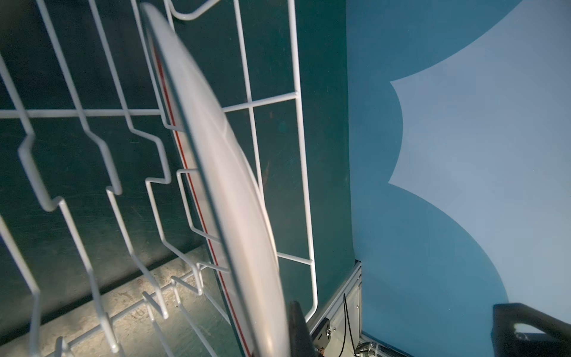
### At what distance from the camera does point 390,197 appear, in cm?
That's 50.5 cm.

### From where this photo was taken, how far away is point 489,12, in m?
Approximately 0.315 m.

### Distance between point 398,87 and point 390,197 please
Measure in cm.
Looks like 23.6 cm.

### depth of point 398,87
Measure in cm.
41.8 cm.

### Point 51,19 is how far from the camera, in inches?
5.0 in, roughly.

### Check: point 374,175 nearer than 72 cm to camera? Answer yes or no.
Yes.

